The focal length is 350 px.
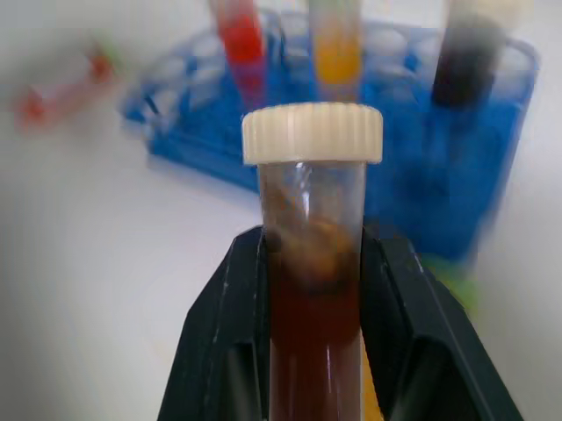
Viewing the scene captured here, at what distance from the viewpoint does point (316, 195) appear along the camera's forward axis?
0.076 metres

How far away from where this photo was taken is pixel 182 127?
257 millimetres

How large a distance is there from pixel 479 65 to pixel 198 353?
16.8cm

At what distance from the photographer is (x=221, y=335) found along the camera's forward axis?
0.196 ft

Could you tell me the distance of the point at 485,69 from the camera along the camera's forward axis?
15.7cm

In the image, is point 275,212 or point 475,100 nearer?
point 275,212

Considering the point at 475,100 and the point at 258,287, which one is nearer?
the point at 258,287

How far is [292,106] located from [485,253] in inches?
6.72

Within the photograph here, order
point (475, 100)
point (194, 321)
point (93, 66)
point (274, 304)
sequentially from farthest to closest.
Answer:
point (93, 66) > point (475, 100) > point (274, 304) > point (194, 321)

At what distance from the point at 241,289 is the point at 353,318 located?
31mm

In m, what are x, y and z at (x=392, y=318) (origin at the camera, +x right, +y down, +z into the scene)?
(0.022, 0.021, 0.065)

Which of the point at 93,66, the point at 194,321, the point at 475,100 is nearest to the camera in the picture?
the point at 194,321

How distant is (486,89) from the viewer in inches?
6.58

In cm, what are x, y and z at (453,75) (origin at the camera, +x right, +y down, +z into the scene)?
(8.6, -6.5, 16.7)

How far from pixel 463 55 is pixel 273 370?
15.6 centimetres

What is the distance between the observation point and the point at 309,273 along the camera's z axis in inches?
3.09

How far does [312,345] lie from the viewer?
81 mm

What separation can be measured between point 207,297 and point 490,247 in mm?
183

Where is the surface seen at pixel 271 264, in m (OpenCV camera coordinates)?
(-0.001, 0.013, 0.083)

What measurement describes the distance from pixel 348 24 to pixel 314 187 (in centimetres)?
13.4

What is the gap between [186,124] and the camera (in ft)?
0.848

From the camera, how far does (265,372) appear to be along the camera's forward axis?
65mm

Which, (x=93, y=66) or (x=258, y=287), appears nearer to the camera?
(x=258, y=287)
